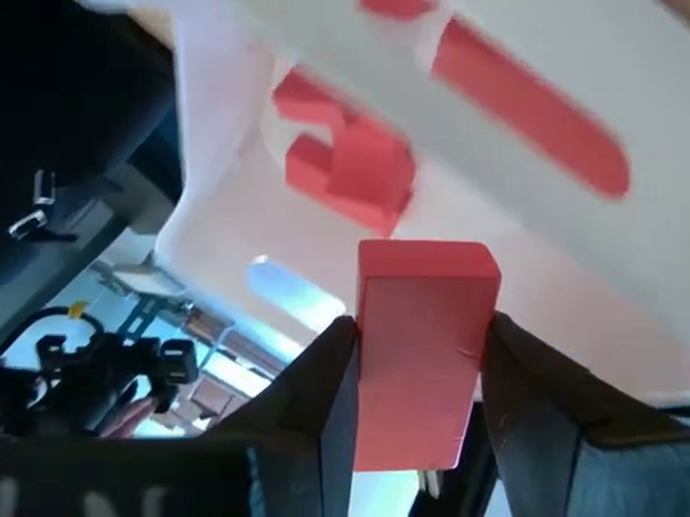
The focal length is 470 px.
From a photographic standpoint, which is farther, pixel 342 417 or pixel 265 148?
pixel 265 148

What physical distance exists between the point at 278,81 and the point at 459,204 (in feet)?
0.306

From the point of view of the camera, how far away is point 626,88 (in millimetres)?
100

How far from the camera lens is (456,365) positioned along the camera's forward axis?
101 millimetres

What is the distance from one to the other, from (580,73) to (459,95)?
3.0 cm

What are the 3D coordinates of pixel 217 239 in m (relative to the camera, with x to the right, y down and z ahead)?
(-0.060, -0.009, 0.228)

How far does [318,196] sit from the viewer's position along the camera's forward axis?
21.3 cm

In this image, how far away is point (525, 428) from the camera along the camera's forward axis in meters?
0.073

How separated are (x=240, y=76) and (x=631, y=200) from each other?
14.3 centimetres

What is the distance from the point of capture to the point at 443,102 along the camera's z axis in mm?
89

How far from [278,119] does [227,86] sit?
41 mm

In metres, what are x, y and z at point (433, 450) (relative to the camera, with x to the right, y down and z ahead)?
(0.022, 0.048, 0.115)

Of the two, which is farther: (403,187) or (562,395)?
(403,187)

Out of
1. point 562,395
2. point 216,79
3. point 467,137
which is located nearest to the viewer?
point 562,395

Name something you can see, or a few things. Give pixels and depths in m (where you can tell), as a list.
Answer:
- red block [419, 345]: 0.099 m
- white tray [597, 275]

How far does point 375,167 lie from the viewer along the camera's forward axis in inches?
7.59

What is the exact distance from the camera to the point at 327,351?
0.085m

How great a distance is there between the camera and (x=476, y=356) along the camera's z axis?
10.0 cm
